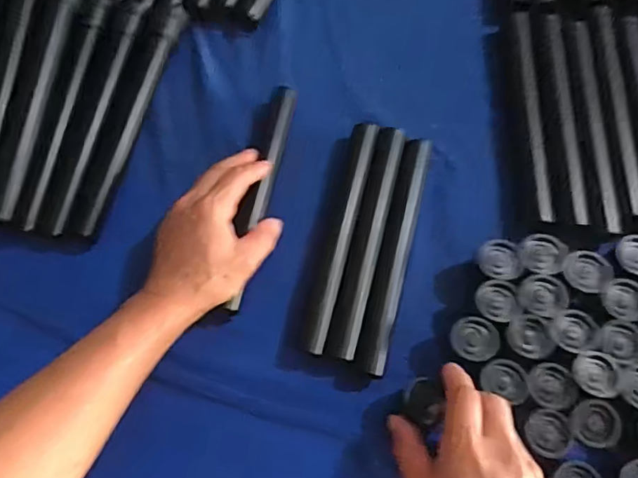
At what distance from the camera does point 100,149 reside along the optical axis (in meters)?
0.451

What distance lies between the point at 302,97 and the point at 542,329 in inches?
12.00

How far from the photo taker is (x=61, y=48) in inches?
18.05

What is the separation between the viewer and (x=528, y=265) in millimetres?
449

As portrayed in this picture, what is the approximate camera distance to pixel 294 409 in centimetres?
41.7

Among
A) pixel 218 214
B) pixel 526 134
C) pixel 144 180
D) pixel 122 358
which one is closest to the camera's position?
pixel 122 358

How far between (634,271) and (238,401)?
13.53 inches

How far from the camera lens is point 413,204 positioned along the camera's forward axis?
0.475 metres

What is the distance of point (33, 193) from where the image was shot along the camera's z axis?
41.8 centimetres

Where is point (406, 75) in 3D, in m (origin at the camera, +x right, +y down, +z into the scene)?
(0.079, -0.157, 0.554)

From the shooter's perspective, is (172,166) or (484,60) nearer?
(172,166)

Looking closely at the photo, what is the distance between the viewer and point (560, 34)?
1.828 ft

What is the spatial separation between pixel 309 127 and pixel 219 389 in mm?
267

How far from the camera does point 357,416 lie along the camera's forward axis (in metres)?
0.408

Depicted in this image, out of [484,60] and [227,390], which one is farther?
[484,60]

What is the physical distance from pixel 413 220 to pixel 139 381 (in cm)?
27.1

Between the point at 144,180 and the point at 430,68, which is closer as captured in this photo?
the point at 144,180

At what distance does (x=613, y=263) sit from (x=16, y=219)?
1.649ft

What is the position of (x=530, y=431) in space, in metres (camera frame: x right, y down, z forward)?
(0.156, 0.149, 0.399)

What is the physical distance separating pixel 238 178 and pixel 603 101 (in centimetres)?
34.9

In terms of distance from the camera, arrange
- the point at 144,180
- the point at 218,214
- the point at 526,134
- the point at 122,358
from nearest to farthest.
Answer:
the point at 122,358
the point at 218,214
the point at 144,180
the point at 526,134

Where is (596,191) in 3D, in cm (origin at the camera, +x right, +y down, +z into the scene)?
(23.6, -3.5, 50.0)

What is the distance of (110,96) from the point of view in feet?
1.549
